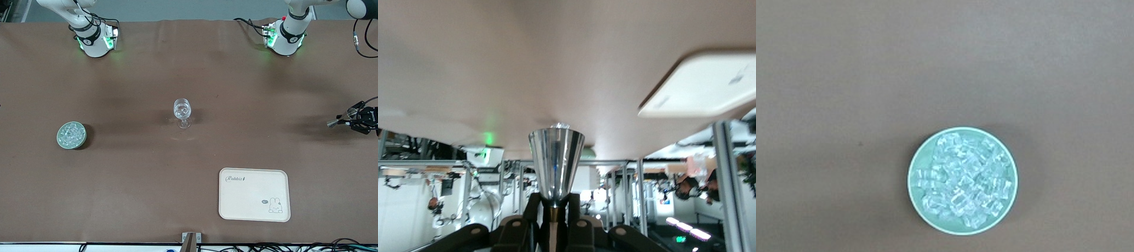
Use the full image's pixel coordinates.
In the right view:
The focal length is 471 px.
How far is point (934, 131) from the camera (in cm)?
61.8
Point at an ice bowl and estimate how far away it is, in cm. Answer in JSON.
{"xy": [963, 179], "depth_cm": 58.4}
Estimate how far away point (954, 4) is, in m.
0.604
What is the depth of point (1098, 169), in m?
0.624
